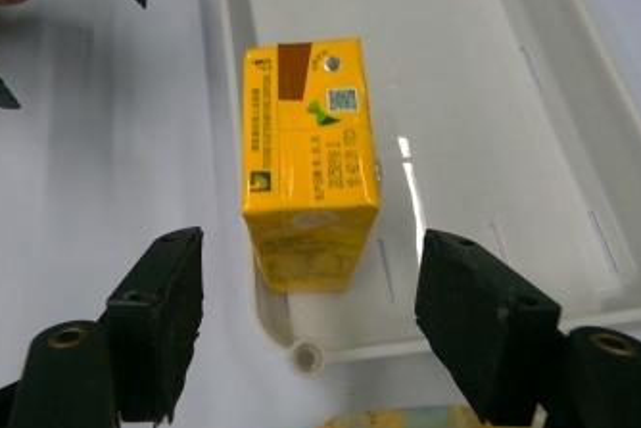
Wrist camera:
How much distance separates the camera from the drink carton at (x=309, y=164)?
126 millimeters
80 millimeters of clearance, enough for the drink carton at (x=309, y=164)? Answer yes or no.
yes
